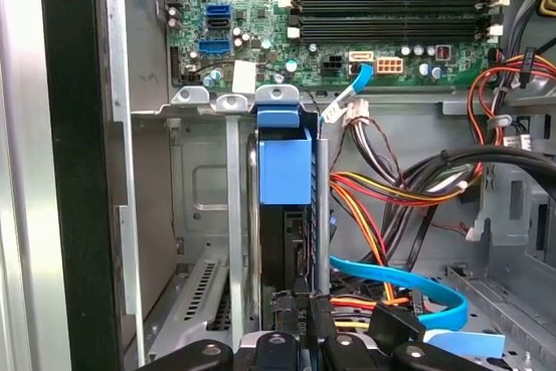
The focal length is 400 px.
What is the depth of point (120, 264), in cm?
15.3
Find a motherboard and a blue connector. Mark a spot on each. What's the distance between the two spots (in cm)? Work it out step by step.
Motherboard: at (307, 0), depth ≈ 28.0 cm
Blue connector: at (208, 47), depth ≈ 28.8 cm
Gap across the image ≈ 7.7 cm
Depth gap = 28.8 - 28.0 = 0.8 cm
Total distance = sqrt(gap across the image^2 + depth gap^2) = sqrt(7.7^2 + 0.8^2) = 7.7 cm
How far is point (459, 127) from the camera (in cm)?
30.9
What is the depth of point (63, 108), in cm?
14.1
